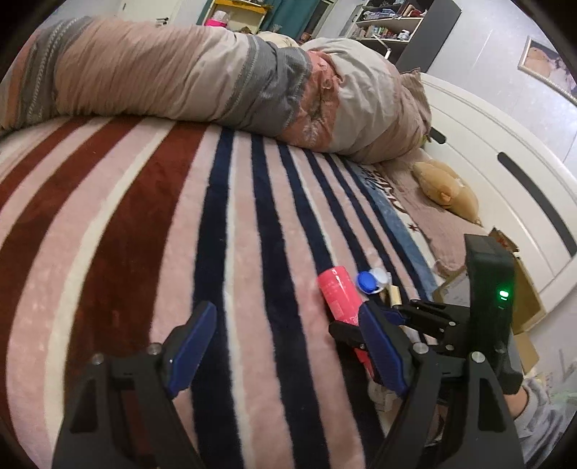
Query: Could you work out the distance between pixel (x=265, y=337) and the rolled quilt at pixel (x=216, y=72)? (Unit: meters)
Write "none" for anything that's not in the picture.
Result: 0.445 metres
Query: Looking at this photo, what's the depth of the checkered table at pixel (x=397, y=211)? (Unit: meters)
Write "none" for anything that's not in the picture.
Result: none
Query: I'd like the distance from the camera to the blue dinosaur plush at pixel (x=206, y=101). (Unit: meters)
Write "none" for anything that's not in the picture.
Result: none
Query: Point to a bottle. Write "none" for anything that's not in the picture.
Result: (x=337, y=292)
